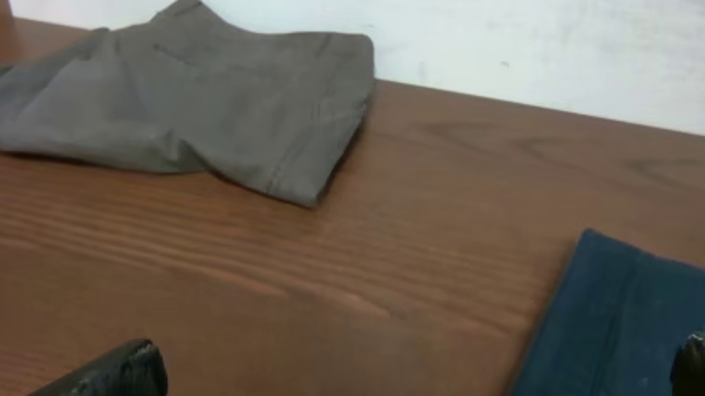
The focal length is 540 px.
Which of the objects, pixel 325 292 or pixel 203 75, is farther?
pixel 203 75

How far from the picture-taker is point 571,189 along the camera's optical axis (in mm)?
451

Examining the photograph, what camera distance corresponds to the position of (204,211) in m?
0.398

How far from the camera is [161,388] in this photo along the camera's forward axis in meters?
0.103

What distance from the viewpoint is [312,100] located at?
478 mm

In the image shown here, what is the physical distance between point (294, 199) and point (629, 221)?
0.270 m

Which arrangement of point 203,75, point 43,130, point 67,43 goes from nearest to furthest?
point 43,130 < point 203,75 < point 67,43

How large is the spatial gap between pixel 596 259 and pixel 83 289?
1.053 feet

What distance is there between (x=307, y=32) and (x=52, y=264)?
34.4cm

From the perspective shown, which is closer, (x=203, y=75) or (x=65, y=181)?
(x=65, y=181)

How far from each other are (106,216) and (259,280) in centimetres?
12.2

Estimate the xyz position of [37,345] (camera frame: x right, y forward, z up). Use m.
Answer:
(-0.159, 0.298, -0.075)

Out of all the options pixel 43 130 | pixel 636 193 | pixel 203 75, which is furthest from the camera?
pixel 203 75

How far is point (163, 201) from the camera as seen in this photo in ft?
1.326

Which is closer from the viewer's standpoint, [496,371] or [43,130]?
[496,371]

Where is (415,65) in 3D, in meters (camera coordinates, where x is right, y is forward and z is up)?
(0.072, 0.594, 0.149)

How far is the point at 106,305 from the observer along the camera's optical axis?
1.055 feet

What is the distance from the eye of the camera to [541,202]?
43.2 centimetres

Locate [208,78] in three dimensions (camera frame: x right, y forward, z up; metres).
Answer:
(-0.130, 0.508, 0.110)

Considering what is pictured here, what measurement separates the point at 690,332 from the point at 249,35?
0.494 m

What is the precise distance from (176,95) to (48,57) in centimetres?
13.3

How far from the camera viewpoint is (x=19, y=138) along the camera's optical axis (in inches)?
16.34

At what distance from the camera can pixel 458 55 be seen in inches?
22.69
